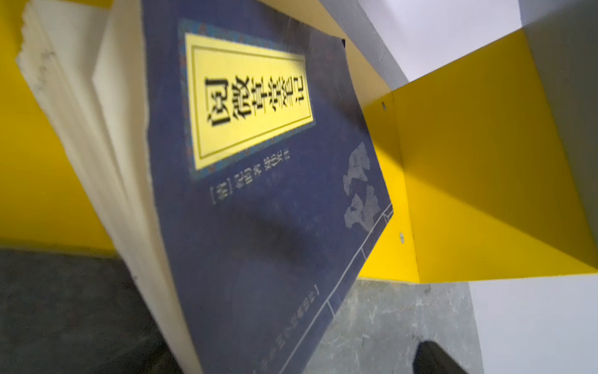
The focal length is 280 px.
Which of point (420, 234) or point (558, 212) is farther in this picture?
point (420, 234)

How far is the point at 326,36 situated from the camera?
191mm

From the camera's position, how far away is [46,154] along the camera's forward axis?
0.08 m

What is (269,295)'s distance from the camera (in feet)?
0.33

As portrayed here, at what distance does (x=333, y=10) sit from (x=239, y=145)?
24.1 cm

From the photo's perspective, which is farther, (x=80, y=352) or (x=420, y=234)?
(x=420, y=234)

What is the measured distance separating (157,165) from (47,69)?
0.03m

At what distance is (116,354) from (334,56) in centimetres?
19.0

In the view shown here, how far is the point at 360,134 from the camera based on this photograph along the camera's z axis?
0.679ft

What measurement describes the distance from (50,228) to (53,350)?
31 millimetres

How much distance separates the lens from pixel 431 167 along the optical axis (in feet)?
0.92

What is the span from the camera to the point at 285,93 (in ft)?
0.45

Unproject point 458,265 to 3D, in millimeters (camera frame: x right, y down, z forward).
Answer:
(137, 63, 247)

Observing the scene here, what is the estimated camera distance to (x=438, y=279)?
0.834 ft

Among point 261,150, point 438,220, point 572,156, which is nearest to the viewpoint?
point 261,150

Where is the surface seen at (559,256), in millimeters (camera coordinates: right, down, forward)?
(184, 46, 204)

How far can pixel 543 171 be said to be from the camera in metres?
0.22

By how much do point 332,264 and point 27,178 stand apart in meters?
0.12

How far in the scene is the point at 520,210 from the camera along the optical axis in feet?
0.74

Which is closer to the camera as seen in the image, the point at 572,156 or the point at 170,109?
the point at 170,109

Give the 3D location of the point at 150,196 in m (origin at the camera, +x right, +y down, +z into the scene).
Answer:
(-0.037, 0.002, 0.069)

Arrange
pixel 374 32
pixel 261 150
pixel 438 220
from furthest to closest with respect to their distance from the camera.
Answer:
pixel 374 32
pixel 438 220
pixel 261 150

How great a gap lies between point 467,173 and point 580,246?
88 mm
